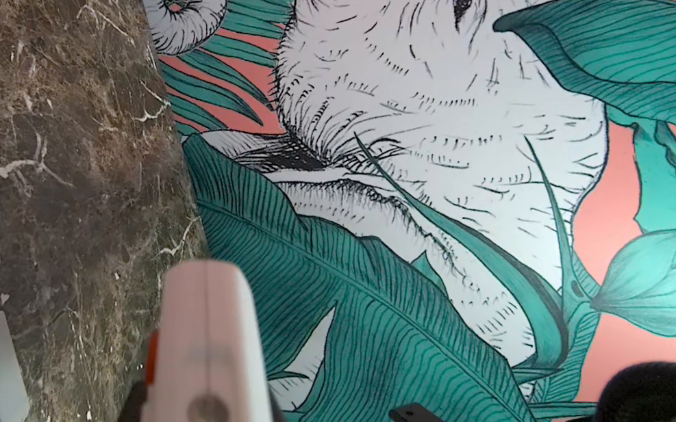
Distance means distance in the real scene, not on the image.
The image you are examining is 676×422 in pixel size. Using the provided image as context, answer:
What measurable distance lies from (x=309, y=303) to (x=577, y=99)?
0.483 meters

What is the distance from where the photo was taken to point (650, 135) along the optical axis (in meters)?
0.788

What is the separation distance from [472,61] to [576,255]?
0.978 ft

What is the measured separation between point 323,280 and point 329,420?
21.6cm

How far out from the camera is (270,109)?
765 mm

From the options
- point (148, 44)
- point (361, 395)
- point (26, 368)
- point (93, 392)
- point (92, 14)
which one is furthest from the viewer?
point (361, 395)

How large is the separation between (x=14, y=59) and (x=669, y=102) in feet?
2.738

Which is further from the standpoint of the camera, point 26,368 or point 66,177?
point 66,177

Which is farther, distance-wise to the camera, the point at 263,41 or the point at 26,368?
the point at 263,41

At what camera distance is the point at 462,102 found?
775 mm

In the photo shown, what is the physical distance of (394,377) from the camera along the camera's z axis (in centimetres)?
82.9

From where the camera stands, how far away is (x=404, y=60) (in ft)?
2.508

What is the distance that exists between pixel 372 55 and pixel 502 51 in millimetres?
182

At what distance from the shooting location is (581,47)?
770 mm

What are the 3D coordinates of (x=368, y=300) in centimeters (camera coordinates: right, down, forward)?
(3.7, 12.8, 81.0)

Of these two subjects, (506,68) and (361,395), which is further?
(361,395)

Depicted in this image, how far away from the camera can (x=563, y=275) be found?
2.667 feet

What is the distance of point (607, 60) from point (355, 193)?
1.265 ft

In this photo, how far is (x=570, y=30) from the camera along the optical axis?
30.20 inches

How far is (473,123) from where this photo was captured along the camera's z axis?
0.779m

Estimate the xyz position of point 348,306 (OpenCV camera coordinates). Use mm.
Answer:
(5, 140, 809)

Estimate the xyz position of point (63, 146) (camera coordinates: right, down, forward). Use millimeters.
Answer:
(-227, -48, 339)

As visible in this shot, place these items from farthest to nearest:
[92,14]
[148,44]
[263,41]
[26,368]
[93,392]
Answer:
1. [263,41]
2. [148,44]
3. [92,14]
4. [93,392]
5. [26,368]
